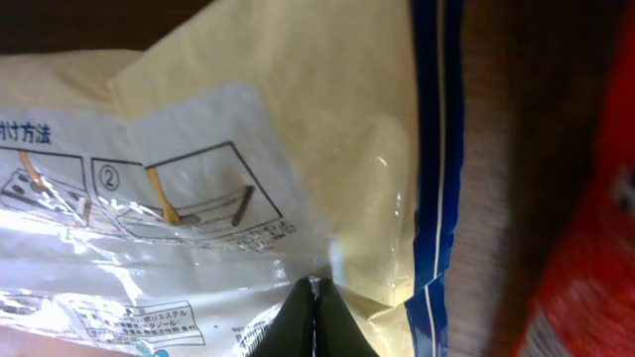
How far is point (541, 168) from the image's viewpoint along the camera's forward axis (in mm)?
65

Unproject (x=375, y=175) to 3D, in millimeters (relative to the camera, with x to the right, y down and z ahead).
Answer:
(16, -1, 84)

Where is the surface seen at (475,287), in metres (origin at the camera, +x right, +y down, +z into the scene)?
(0.045, 0.030, 0.088)

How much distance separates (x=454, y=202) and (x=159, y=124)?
8.4cm

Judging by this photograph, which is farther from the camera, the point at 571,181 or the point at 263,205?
the point at 263,205

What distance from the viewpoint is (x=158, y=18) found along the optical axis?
7.9 cm

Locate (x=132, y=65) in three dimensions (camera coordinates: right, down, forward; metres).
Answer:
(-0.052, -0.032, 0.090)

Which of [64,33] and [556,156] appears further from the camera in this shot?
[64,33]

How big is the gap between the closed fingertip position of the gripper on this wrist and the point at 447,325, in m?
0.045

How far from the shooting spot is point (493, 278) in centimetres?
8.4

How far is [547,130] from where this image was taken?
61mm

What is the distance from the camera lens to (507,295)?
0.280 feet

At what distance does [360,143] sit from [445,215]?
0.028 m

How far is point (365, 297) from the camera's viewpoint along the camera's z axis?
101 mm

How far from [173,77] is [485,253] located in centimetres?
9.5

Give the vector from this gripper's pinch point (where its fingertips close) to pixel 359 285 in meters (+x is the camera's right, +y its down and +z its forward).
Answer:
(0.014, -0.002, 0.004)

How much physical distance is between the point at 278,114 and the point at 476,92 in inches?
1.80

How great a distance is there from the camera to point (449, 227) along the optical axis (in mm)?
82

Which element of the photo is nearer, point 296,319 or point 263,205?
point 296,319

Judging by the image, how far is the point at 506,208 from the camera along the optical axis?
73 mm

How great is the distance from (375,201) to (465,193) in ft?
0.074

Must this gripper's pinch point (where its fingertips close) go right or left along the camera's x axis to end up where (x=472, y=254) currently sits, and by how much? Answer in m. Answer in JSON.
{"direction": "right", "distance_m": 0.041}

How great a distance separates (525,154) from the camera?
0.064 meters
